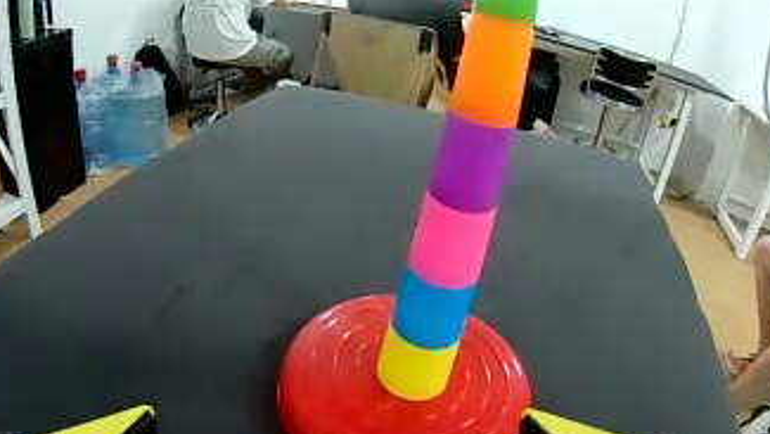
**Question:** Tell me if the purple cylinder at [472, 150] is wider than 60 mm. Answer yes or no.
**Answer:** no

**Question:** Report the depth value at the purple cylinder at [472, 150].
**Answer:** The depth is 22 cm.

